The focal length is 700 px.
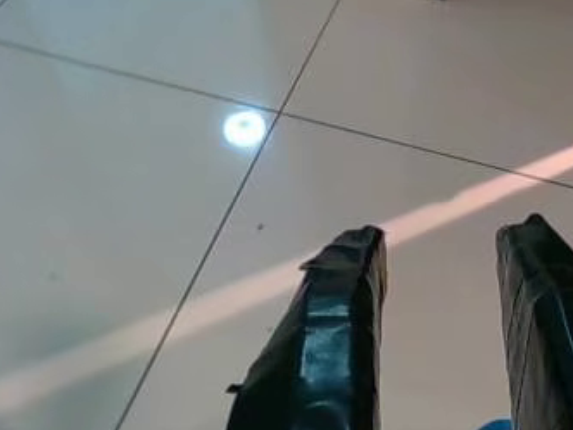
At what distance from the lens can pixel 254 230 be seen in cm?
92.6

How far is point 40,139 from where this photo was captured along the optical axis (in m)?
1.03

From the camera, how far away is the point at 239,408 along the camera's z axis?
0.07 m

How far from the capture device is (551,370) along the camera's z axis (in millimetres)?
70

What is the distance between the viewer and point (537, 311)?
77 mm

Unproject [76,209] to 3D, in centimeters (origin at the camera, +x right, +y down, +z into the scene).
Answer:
(-27.3, -0.9, 96.0)

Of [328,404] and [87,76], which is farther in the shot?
[87,76]

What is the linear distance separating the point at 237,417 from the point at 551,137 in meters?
1.00

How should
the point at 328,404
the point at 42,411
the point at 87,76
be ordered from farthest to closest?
the point at 87,76 > the point at 42,411 > the point at 328,404

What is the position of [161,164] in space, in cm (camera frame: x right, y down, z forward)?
(-17.1, -7.1, 99.3)

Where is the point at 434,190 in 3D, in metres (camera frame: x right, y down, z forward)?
(0.204, -0.033, 0.943)

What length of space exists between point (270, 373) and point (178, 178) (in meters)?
0.92

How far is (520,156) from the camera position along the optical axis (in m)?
0.96

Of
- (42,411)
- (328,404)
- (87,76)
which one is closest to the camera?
(328,404)

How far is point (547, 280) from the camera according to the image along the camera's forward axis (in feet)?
0.26

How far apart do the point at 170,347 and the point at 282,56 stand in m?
0.49

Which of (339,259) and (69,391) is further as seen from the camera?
(69,391)

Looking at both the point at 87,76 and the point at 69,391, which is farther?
the point at 87,76

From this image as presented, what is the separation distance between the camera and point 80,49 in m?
1.13

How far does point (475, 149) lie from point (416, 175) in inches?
3.93

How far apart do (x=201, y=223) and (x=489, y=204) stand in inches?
15.24

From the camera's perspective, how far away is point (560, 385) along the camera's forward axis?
0.222 ft

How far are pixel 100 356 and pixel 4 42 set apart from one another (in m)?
0.57
